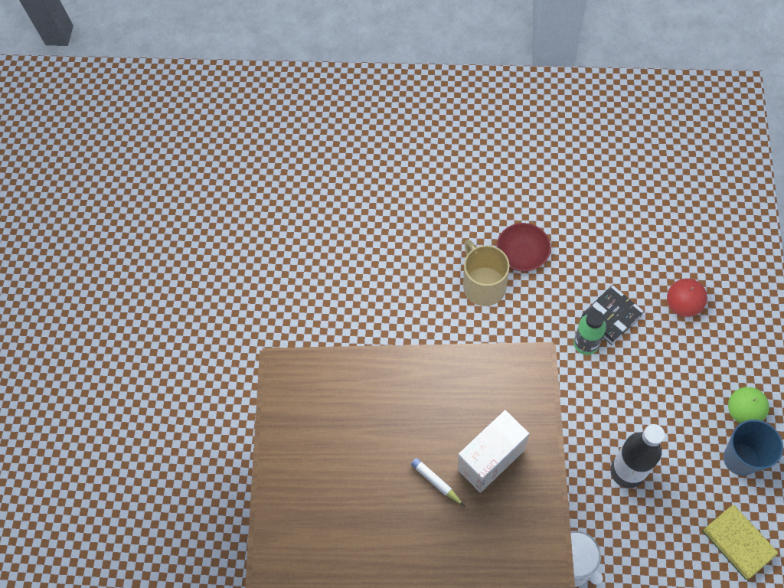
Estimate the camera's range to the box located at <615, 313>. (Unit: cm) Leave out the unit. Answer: 173
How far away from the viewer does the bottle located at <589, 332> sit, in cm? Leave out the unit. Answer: 165
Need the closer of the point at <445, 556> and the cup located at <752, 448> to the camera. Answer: point at <445, 556>
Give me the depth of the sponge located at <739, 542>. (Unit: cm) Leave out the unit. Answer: 155
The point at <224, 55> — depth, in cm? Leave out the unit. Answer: 284
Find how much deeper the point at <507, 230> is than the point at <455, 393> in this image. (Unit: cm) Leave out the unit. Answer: 58
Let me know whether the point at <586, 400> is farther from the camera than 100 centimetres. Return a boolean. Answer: true
